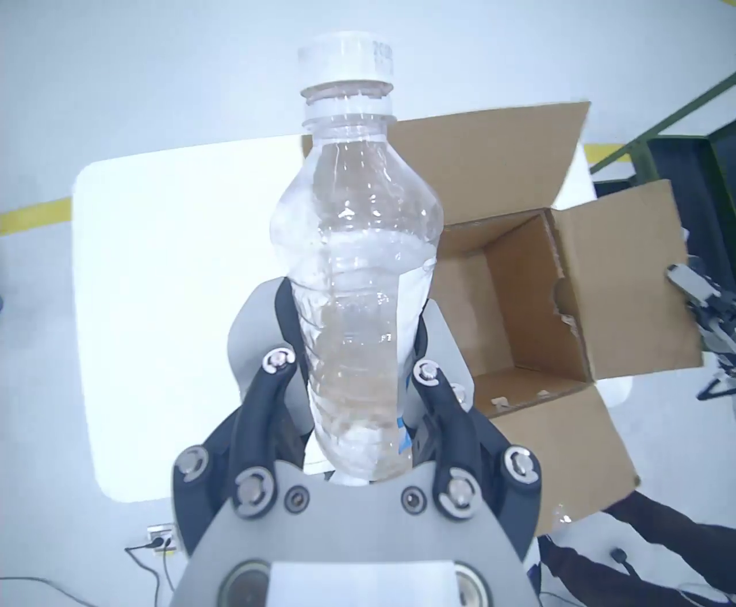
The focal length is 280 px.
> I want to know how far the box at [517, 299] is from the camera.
442 mm
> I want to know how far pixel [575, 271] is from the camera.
332 mm
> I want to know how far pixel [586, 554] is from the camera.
1063 mm
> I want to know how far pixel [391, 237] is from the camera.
83 mm
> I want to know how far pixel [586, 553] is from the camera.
1063 mm
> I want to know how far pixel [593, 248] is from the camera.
320 mm
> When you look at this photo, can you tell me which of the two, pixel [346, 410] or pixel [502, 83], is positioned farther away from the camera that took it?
Pixel [502, 83]
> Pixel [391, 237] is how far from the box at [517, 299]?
437 mm
